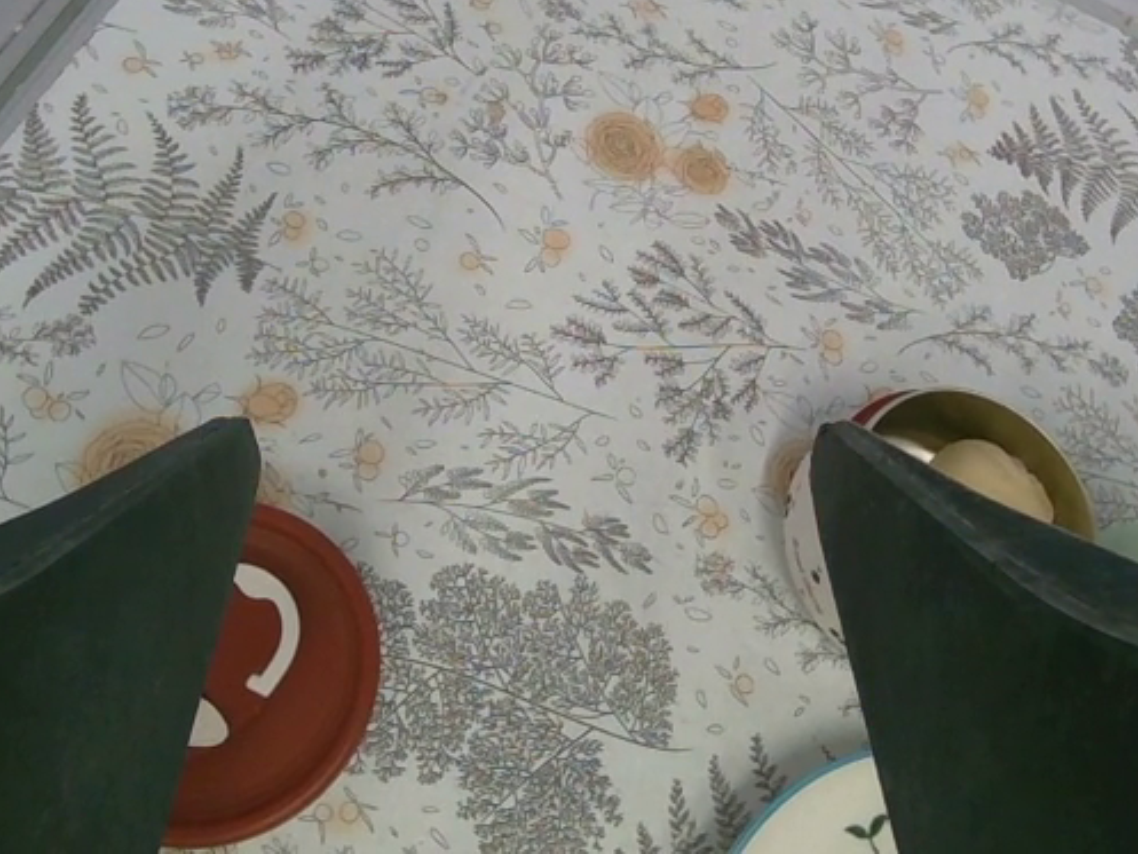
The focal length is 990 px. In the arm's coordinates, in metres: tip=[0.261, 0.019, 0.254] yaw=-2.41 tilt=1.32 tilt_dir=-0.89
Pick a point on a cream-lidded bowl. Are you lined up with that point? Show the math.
Cream-lidded bowl: pixel (919, 417)
Where the gripper would land if it went straight down: (407, 644)
Gap right in the picture ≈ 0.201 m
Gap up in the picture ≈ 0.091 m
Picture right, in the arm's axes = (cos(yaw), sin(yaw)) = (cos(-2.41), sin(-2.41)) = (-0.744, -0.668)
Picture up, in the arm's axes = (-sin(yaw), cos(yaw)) = (0.668, -0.744)
Move = gap right × picture right + gap up × picture up = 0.201 × (-0.744, -0.668) + 0.091 × (0.668, -0.744) = (-0.089, -0.202) m
New position = tip + move = (0.261, 0.019) + (-0.089, -0.202) = (0.172, -0.183) m
Distance to move = √((-0.089)² + (-0.202)²) = 0.221 m
Lined up (within 0.02 m)? 0.221 ≥ 0.02, so no
